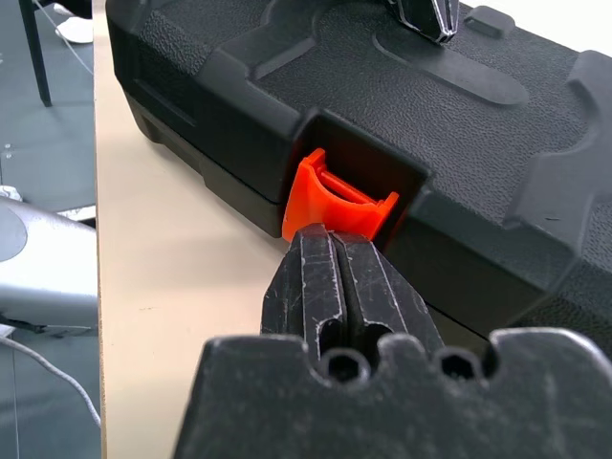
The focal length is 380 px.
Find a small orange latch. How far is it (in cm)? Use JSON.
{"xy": [337, 203], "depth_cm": 10.5}
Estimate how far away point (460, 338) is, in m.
0.110
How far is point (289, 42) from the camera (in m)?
0.128
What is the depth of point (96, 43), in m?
0.214
